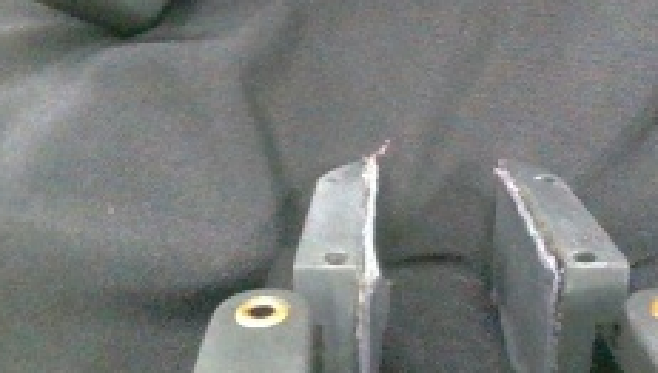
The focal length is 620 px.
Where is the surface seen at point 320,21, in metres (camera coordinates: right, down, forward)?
(-0.002, -0.044, 0.166)

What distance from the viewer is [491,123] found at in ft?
0.451

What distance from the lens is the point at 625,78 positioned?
145 mm

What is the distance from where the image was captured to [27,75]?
0.155 meters

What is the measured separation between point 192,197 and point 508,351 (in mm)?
63

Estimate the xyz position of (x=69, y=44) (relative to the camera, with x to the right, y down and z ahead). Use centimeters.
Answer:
(-6.6, -3.7, 16.3)

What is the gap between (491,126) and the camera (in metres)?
0.137

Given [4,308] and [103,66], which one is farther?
[103,66]

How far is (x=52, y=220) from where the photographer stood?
0.113 metres

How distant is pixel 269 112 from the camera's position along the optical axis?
0.473 ft

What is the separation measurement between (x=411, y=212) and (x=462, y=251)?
1.4 centimetres

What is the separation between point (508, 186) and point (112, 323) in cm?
6.6

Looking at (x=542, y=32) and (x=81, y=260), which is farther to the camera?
(x=542, y=32)

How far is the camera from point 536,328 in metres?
0.078

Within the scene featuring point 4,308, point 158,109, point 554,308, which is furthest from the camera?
point 158,109

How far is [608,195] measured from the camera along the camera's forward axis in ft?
0.397

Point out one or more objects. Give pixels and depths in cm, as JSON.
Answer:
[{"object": "black cloth", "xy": [630, 49], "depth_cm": 15.2}]

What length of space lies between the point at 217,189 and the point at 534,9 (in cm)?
10.0
